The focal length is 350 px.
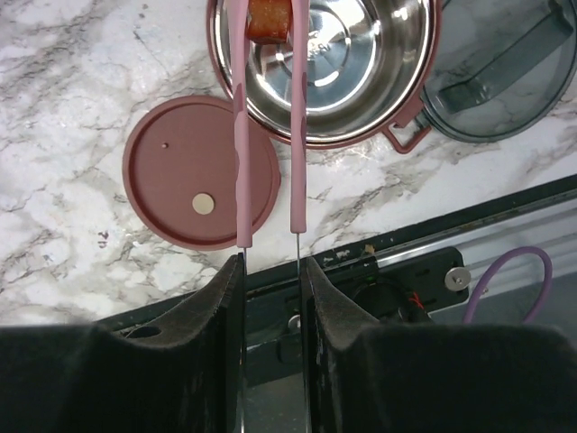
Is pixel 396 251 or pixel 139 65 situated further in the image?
pixel 396 251

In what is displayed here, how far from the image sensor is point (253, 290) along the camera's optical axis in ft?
1.314

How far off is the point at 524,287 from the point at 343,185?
9.75 inches

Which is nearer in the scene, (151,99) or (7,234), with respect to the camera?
(151,99)

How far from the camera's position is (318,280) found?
4.42 inches

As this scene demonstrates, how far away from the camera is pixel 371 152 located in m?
0.341

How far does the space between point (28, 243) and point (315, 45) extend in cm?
35.1

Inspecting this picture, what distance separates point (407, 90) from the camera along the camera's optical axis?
0.779 feet

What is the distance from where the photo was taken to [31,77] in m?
0.308

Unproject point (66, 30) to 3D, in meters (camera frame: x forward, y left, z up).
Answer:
(0.295, 0.190, 0.160)

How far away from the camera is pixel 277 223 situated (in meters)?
0.367

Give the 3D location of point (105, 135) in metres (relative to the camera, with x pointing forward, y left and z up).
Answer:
(0.329, 0.175, 0.078)

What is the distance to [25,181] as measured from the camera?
13.50 inches

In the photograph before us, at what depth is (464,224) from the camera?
0.380 meters

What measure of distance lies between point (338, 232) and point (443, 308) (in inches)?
6.16

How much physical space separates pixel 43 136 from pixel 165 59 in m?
0.139

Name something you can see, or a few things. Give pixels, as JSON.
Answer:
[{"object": "clear grey top lid", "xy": [504, 82]}]
